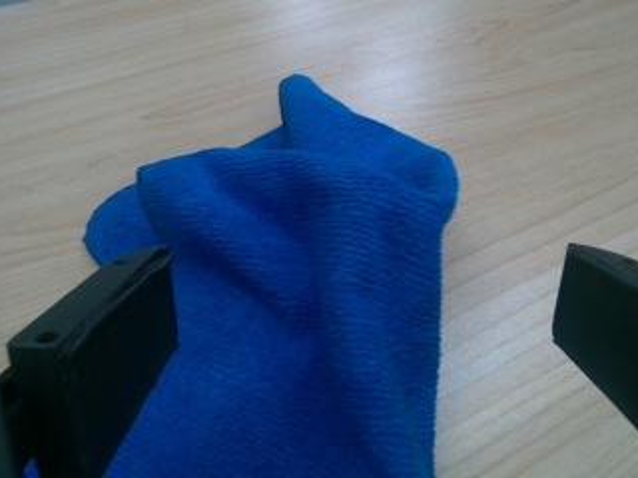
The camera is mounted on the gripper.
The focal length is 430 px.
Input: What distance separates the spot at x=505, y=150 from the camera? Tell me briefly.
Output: 22.6 centimeters from the camera.
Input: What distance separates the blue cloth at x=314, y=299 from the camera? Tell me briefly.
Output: 15.9 centimeters from the camera.
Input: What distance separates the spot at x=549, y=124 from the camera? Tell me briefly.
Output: 23.8 centimeters from the camera.
